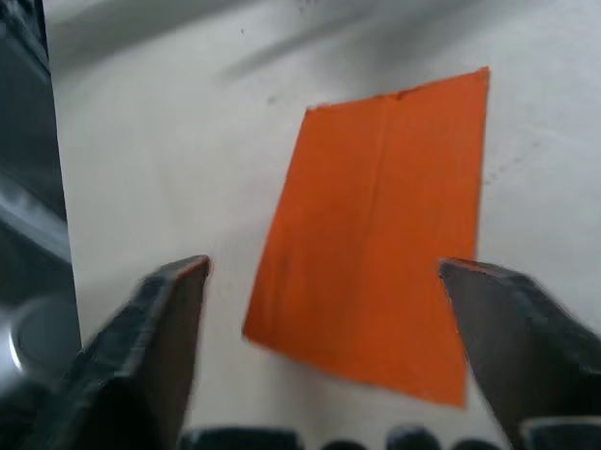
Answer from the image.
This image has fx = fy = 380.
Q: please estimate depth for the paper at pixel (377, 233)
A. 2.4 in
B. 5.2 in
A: B
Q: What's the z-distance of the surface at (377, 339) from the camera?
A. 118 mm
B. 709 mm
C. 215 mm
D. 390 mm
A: A
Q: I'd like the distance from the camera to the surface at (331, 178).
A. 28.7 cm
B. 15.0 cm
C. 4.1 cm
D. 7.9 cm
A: B
